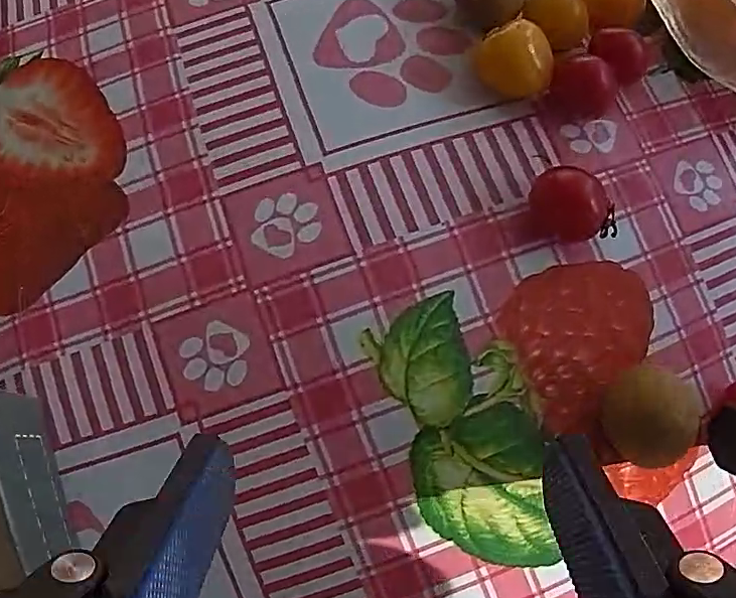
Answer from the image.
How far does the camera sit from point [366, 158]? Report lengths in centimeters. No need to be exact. 18 centimeters.
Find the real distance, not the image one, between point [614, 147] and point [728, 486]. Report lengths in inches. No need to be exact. 4 inches.
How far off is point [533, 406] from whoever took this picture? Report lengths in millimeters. 165 millimeters.
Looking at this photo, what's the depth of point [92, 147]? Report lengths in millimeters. 177 millimeters.
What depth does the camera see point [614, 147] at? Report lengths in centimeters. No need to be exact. 18 centimeters.
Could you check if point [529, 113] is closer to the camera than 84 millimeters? No.
